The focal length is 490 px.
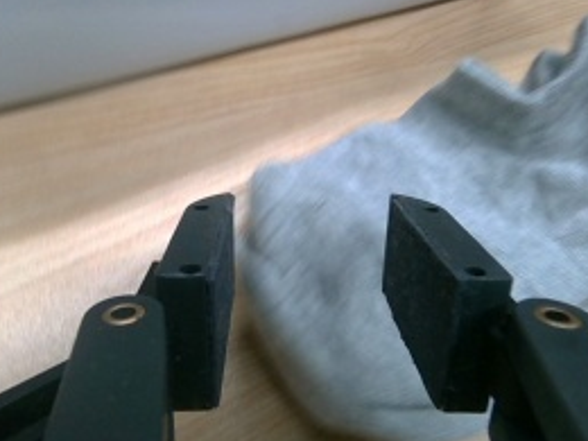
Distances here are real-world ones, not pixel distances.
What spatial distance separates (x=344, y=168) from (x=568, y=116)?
0.070m

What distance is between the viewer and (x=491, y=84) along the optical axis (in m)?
0.146

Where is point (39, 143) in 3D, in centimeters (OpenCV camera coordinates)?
(-7.2, -2.2, 13.4)

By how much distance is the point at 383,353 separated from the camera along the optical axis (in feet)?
0.328

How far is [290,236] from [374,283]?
2.3 cm

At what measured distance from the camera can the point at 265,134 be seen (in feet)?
0.525

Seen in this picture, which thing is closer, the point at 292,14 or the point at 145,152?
the point at 145,152

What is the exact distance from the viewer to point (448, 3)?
0.246 m

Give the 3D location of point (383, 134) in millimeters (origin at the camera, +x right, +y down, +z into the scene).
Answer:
(29, -29, 165)

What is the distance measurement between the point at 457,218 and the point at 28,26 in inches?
4.98

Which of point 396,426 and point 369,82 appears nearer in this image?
point 396,426

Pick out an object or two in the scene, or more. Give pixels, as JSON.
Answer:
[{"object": "sock", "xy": [464, 218]}]

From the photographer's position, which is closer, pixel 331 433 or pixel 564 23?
pixel 331 433

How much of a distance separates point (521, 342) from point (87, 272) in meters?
0.095

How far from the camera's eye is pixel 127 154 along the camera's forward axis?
0.460ft

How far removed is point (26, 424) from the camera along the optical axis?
60 mm

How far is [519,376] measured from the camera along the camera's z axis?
6.5 centimetres

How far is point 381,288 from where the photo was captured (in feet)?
0.366
